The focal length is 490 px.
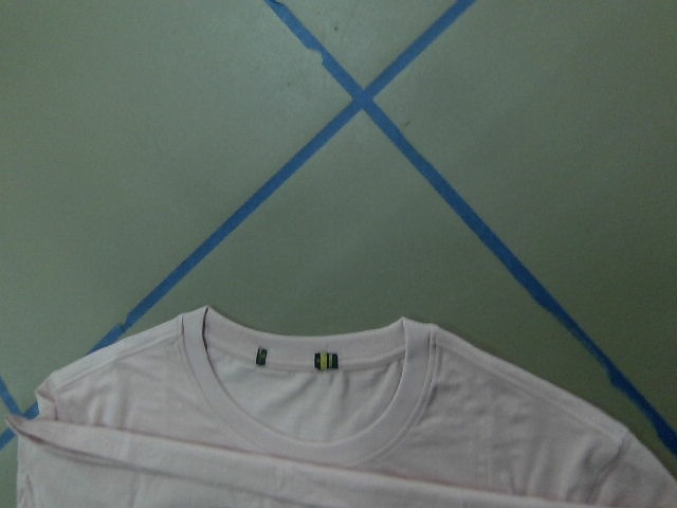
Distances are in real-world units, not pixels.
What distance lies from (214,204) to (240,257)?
4.9cm

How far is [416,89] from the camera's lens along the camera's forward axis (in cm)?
35.7

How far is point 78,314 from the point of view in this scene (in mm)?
412

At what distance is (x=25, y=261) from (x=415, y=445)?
36.4 centimetres

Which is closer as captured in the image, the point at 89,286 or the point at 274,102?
the point at 274,102

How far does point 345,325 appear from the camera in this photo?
354 mm

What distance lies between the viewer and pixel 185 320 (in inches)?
15.11

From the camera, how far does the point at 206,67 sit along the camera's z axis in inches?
15.88

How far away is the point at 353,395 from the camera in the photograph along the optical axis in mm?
348

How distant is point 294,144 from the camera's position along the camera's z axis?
37.7 centimetres

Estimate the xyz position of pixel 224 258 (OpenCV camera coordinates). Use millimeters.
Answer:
(-90, 5, 383)

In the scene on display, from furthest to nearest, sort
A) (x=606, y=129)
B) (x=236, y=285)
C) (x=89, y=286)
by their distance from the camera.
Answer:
(x=89, y=286) → (x=236, y=285) → (x=606, y=129)

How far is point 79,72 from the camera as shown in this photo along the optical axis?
1.431 feet

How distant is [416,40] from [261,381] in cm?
27.7

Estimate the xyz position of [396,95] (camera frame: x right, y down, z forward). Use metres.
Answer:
(0.041, -0.115, 0.360)

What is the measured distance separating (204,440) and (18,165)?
30.0cm

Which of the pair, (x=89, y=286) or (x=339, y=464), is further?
(x=89, y=286)

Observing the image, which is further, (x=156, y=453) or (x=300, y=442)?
(x=156, y=453)

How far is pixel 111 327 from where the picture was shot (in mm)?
403

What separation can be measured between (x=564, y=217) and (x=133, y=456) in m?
0.366

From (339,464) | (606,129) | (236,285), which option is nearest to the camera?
(606,129)

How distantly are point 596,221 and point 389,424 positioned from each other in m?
0.194

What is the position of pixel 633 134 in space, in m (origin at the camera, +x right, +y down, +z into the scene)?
(0.191, -0.077, 0.319)
